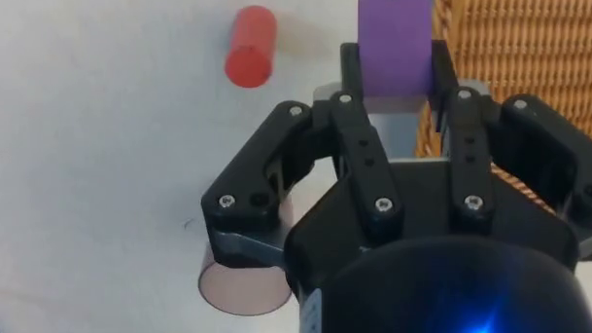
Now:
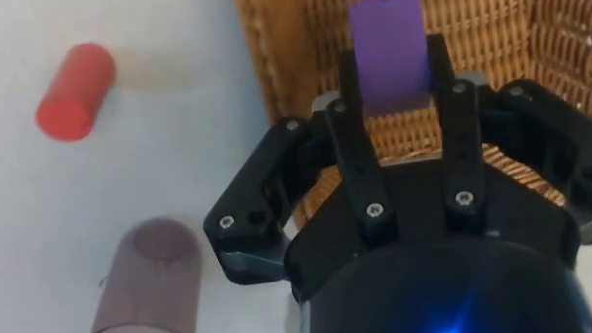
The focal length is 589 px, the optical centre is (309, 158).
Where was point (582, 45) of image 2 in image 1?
out of view
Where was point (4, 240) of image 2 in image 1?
[114, 172]
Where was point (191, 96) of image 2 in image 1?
[330, 68]
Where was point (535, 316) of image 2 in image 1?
on the gripper
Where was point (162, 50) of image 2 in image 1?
[320, 23]
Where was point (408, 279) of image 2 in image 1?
on the gripper
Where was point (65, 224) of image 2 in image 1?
[176, 166]
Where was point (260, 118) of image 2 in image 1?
hidden
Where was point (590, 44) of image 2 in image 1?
out of view
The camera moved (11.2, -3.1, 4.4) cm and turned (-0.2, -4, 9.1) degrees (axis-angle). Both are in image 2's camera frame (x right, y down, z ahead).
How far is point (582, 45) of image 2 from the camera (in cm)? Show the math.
Match in image 1: out of view, so can't triangulate
Depth by eye ≈ 33.2 cm
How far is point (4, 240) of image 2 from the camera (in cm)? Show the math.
Match in image 1: (114, 172)
Lens distortion: small
Without the rotation = (114, 172) rotated by (0.2, 4, -9.1) degrees = (163, 197)
Disparity in x = 163 − 4 = 159 px
Pixels from centre = 163 − 309 = -146 px
Depth = (focal length × move right − pixels from centre × move ahead) ÷ disparity = (589 × 11.2 − (-146) × 4.4) ÷ 159 = (6596.8 − (-642.4)) ÷ 159 = 7239.2 ÷ 159 = 45.5 cm
